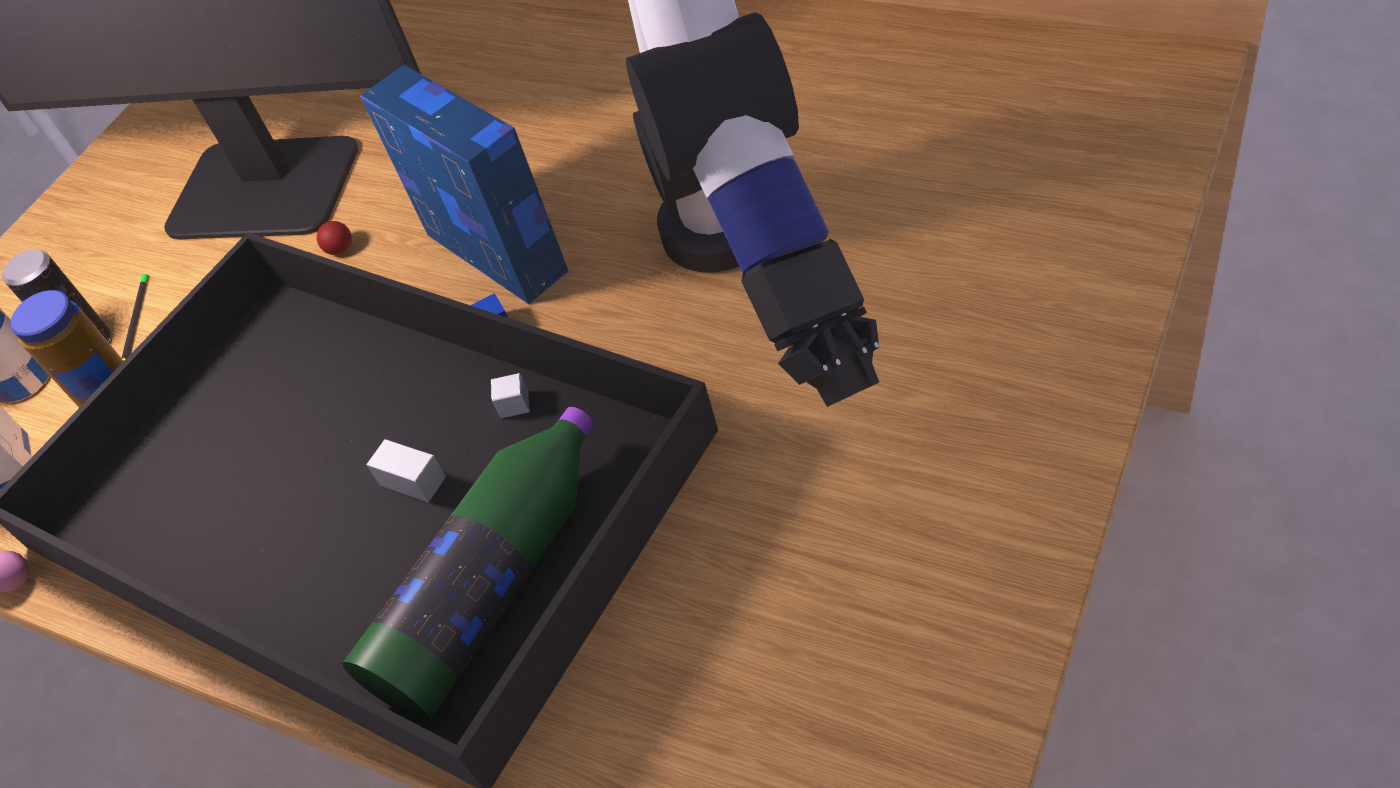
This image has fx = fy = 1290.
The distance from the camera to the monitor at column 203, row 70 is 1.46m.
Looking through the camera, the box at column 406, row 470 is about 1.24m away.
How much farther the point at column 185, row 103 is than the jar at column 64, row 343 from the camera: 0.45m.
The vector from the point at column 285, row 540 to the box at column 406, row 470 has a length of 0.14m.
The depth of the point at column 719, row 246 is 1.36m.
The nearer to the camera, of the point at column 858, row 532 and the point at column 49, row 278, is the point at column 858, row 532.
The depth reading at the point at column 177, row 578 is 1.26m.
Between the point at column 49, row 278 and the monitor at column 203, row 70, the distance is 0.29m.
